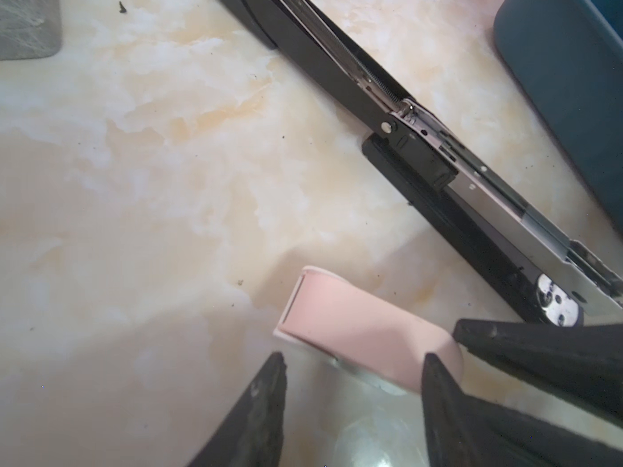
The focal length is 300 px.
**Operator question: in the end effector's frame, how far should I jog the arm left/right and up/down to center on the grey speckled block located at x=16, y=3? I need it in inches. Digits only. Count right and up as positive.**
-5, 4

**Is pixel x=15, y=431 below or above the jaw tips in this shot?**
below

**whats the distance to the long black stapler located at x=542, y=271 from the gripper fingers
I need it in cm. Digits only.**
11

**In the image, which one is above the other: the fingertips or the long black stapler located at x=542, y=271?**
the long black stapler located at x=542, y=271

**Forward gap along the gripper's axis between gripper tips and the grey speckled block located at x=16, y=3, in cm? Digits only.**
7

